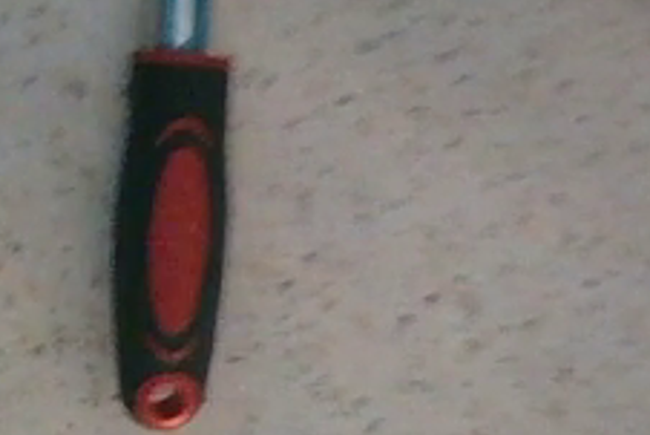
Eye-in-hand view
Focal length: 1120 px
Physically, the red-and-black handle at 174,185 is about 6 cm in length.
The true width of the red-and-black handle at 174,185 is 2 cm.
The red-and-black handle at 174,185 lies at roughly 19 cm from the camera.
